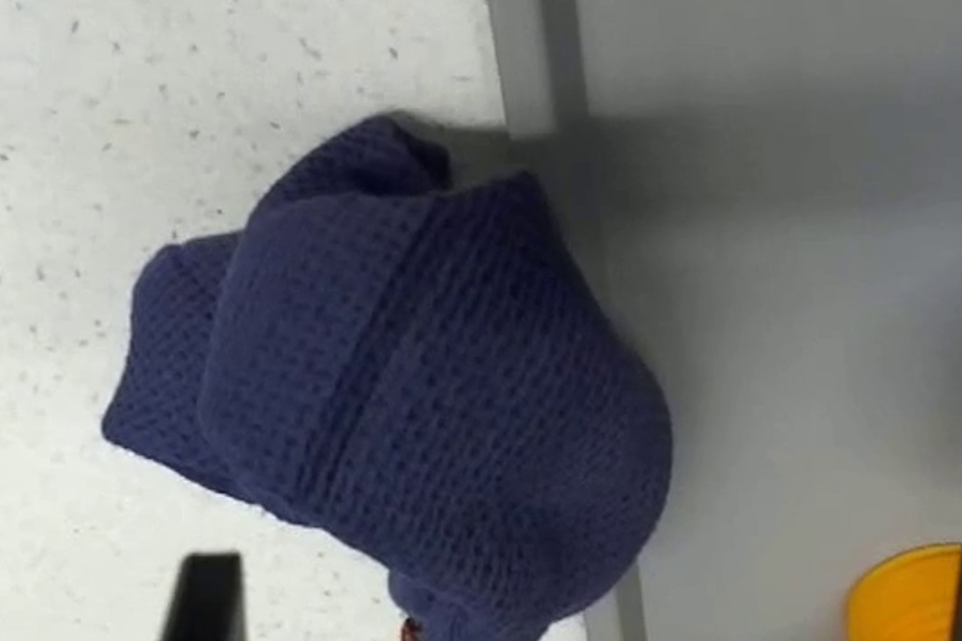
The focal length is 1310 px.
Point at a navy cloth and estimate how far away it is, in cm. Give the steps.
Location: (384, 380)
Opposite edges: (310, 524), (545, 198)
Size in pixels = √((545 - 310)² + (524 - 198)²) = 402 px
True size ≈ 9.1 cm
Distance = focal length · true size / size in pixels = 1310 · 9.1 / 402 = 29.7 cm
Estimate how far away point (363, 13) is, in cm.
31.7
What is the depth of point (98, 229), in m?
0.360
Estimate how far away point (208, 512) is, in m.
0.433
